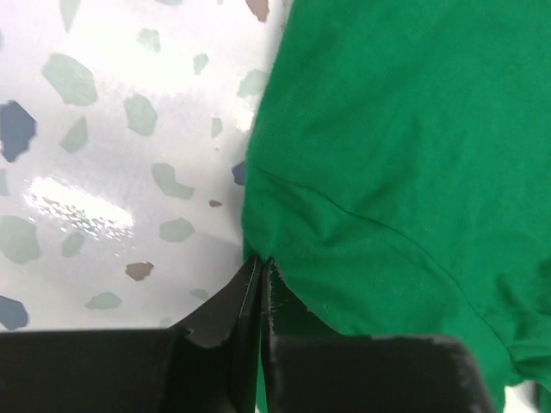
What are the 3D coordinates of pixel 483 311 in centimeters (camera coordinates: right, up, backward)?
(11.4, -5.8, -18.6)

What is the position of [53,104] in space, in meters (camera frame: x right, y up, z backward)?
(-0.085, 0.039, -0.124)

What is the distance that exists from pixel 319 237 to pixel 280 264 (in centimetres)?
2.2

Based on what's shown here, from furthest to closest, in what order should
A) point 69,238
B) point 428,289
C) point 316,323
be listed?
point 428,289
point 69,238
point 316,323

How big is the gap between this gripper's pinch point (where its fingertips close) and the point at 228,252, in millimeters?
16

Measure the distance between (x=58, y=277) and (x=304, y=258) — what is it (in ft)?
0.34

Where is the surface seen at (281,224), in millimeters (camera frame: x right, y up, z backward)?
(0, -7, -153)

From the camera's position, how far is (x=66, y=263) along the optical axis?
0.448 ft

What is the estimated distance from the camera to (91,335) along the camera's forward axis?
0.03 metres

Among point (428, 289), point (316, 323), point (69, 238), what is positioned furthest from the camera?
point (428, 289)

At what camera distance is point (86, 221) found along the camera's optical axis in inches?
5.31

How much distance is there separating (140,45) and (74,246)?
84 mm

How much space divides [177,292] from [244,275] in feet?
0.16

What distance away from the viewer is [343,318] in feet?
0.55

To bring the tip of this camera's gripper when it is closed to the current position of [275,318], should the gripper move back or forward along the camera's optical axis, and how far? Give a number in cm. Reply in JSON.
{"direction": "back", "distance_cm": 6.7}

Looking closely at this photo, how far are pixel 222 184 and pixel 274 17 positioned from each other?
2.80 inches

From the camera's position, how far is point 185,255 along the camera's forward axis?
14.7cm

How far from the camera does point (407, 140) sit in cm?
15.8

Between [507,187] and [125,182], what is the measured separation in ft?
0.61

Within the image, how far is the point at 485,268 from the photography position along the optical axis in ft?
0.60

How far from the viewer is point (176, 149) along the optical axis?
137mm

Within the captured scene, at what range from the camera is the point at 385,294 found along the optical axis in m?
0.17

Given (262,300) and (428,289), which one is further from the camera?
(428,289)

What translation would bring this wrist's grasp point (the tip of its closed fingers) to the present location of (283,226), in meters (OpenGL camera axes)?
(0.009, 0.016, -0.005)

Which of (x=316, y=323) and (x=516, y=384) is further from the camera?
(x=516, y=384)

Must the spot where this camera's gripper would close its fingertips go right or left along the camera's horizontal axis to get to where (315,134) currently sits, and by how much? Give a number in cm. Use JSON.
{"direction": "right", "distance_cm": 2.3}

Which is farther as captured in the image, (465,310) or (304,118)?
(465,310)
